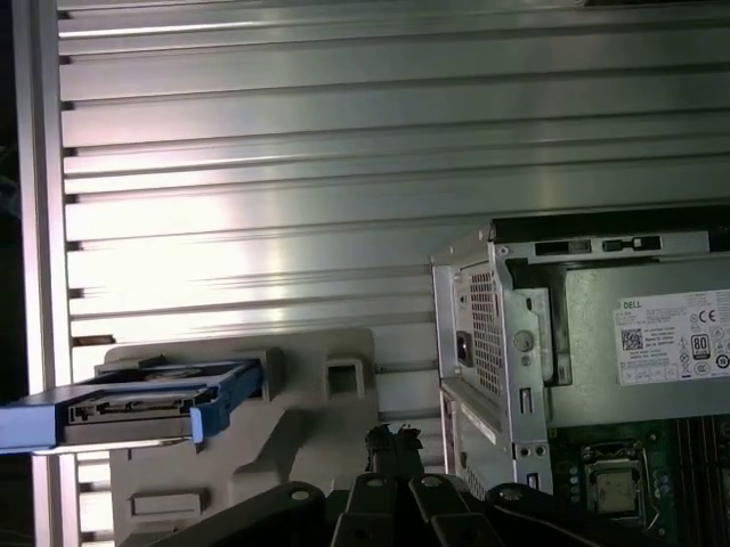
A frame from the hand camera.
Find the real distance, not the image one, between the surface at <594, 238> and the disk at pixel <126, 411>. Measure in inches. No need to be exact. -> Just about 9 inches.
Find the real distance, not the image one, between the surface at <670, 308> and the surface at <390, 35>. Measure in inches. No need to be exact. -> Just about 12 inches.
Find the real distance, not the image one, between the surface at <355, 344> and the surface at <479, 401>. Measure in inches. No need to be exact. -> Just about 5 inches.
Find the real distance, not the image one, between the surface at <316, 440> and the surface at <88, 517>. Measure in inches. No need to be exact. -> Just about 8 inches.
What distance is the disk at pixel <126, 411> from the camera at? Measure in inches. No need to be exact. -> It's 9 inches away.
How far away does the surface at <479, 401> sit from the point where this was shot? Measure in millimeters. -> Close to 279 millimeters.
